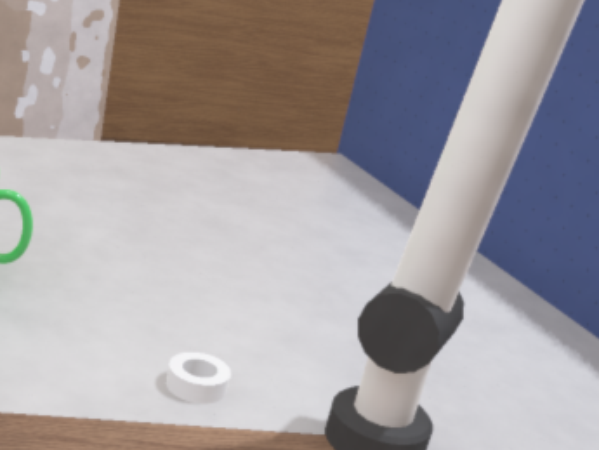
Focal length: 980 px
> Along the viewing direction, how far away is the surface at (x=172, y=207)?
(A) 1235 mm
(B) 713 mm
A
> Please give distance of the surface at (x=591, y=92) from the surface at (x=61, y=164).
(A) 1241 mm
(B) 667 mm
B
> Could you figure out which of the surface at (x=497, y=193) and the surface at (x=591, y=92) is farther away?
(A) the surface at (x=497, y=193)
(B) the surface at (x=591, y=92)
B
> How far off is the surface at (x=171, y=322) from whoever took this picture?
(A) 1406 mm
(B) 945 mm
B
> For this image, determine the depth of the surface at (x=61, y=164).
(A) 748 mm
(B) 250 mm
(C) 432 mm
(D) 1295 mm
D
